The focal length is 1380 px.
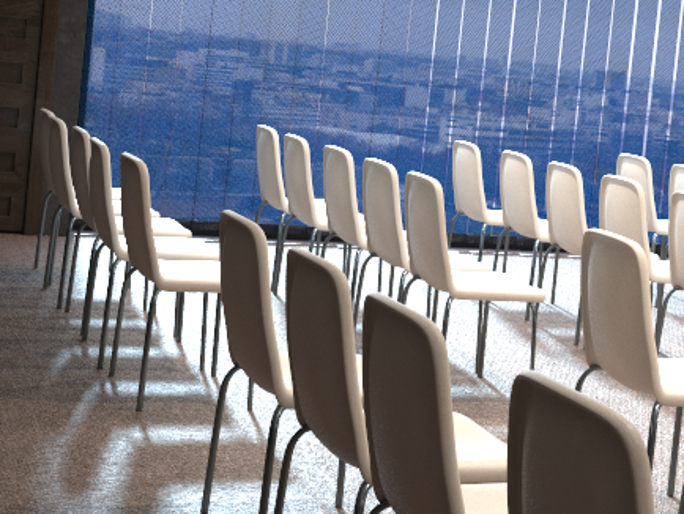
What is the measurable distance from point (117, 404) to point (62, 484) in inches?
37.0

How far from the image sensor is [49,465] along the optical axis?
14.4ft

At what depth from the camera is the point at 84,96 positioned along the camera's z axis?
9.11 metres

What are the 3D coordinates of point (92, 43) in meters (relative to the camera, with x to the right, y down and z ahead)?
(-1.63, -1.40, 9.07)

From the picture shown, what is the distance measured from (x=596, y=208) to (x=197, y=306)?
4346mm

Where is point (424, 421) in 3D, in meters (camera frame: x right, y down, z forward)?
(0.15, 0.29, 2.52)

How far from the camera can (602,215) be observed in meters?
6.75

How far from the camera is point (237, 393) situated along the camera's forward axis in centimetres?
546

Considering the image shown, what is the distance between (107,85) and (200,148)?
0.75 meters

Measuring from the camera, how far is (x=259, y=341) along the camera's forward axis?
3.62 meters

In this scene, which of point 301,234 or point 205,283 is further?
point 301,234

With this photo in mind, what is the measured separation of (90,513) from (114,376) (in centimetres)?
159

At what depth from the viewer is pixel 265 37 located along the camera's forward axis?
9467 millimetres

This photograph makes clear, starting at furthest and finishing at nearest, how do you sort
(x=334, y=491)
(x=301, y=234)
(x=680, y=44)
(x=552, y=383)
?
(x=680, y=44) > (x=301, y=234) > (x=334, y=491) > (x=552, y=383)

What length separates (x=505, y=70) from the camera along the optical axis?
1009 cm

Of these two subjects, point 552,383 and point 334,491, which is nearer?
point 552,383

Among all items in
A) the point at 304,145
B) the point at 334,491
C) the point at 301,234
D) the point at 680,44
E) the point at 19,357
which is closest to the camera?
the point at 334,491

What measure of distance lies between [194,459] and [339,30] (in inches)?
217

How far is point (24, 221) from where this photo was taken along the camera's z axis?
29.3 feet

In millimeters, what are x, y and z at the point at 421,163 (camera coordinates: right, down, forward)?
(588, -694, 10139)

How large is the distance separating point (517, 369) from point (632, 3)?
193 inches

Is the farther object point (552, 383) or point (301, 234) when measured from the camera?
point (301, 234)

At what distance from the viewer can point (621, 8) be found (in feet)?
33.7
